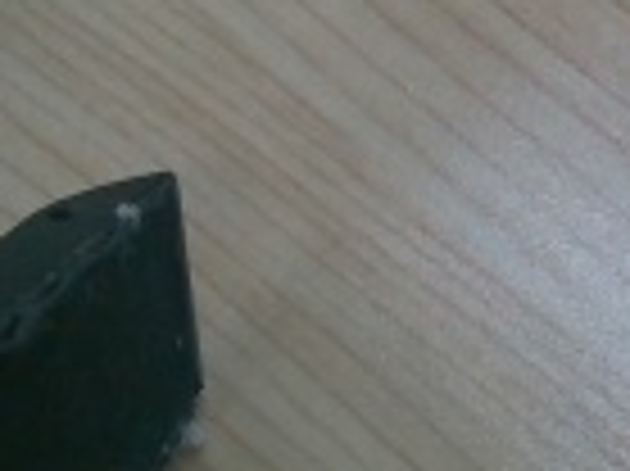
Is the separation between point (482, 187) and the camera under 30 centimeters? yes
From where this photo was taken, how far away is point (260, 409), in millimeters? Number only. 105
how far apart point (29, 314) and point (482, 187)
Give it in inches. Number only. 2.1
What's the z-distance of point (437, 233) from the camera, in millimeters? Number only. 108
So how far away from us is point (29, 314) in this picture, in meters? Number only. 0.070
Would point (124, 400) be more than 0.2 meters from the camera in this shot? no
